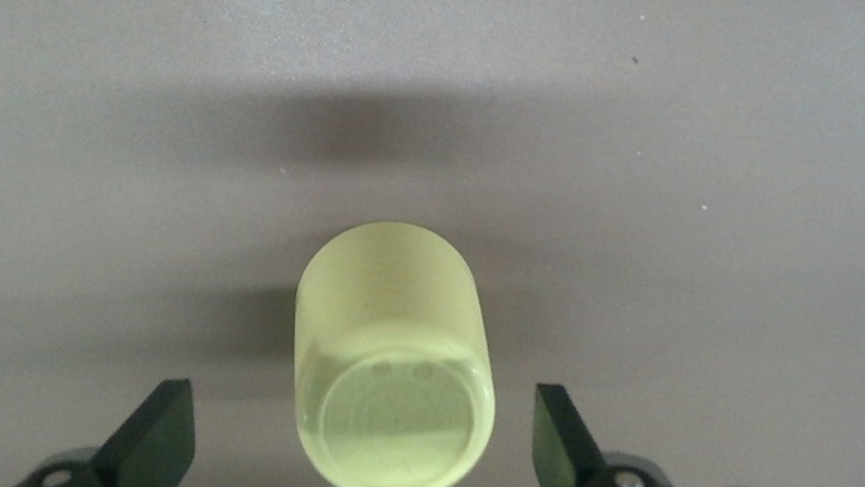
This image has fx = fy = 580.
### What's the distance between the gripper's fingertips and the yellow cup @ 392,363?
It's 1.7 centimetres.

